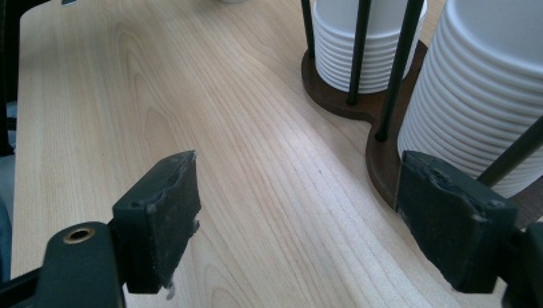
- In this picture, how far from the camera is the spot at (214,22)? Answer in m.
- I'd estimate 0.329 meters.
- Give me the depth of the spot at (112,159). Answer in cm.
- Approximately 24.1 centimeters.
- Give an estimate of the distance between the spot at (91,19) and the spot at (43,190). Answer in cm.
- My estimate is 25.3 centimeters.
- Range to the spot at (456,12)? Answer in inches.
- 4.3 inches from the camera.
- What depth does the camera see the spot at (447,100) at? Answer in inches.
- It's roughly 4.9 inches from the lens.
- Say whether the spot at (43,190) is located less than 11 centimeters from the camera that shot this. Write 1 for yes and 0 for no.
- 0
